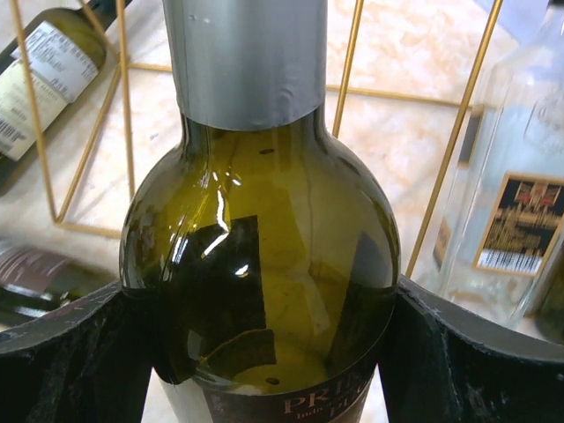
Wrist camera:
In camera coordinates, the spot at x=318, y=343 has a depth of 7.8 cm.
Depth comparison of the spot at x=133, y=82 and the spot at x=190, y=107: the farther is the spot at x=133, y=82.
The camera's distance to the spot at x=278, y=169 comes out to 7.2 cm.
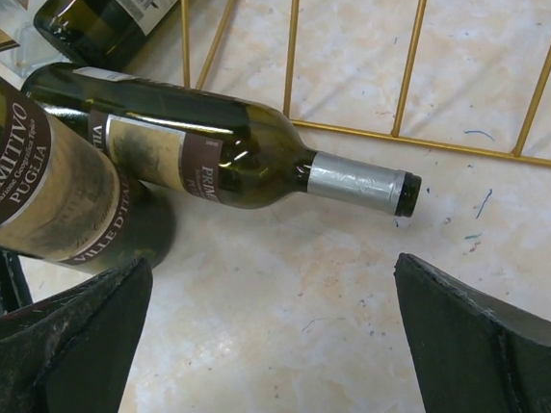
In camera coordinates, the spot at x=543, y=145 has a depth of 29.3 cm.
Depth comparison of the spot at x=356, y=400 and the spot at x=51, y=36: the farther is the spot at x=51, y=36.
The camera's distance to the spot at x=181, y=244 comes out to 32.3 cm.
